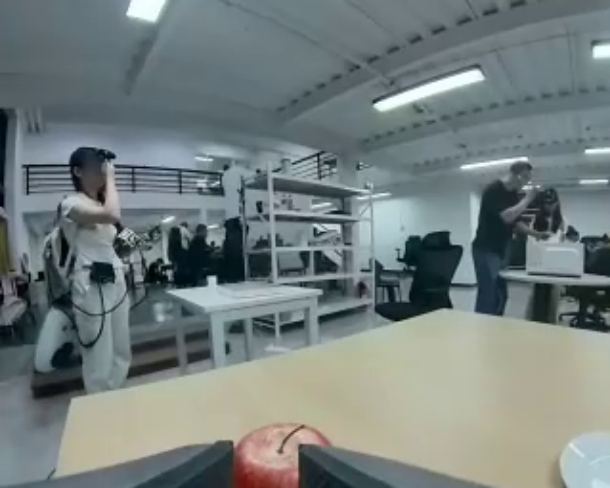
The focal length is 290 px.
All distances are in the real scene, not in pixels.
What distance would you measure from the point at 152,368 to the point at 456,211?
554.0cm

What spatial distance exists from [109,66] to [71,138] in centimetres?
561.2

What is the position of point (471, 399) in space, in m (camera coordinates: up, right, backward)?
(-0.189, 0.222, -0.318)

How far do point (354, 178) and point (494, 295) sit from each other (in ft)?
10.31

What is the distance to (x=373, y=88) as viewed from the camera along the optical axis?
336.7cm

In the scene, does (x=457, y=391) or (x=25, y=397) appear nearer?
(x=457, y=391)

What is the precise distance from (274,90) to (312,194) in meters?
1.52

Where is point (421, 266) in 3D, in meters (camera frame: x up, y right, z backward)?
(-0.186, 1.067, -2.592)

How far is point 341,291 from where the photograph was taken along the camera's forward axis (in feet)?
15.93

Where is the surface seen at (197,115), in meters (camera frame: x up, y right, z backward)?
(1.543, -1.209, -3.218)

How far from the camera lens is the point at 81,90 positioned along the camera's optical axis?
234.4 centimetres

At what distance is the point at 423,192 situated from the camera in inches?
226.71

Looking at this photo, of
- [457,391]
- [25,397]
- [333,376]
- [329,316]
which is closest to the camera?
[457,391]

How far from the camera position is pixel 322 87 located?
3270 millimetres

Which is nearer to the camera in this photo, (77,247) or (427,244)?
(77,247)

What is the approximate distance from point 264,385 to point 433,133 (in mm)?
4718

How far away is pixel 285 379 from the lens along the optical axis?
40.4 cm

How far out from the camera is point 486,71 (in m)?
2.81

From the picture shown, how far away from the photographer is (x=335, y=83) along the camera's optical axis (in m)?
3.15

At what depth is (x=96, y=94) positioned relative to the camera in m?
2.45

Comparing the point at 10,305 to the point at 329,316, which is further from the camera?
the point at 329,316

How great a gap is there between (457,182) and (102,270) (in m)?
5.74

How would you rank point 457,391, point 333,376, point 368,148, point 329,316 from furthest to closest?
point 368,148 → point 329,316 → point 333,376 → point 457,391
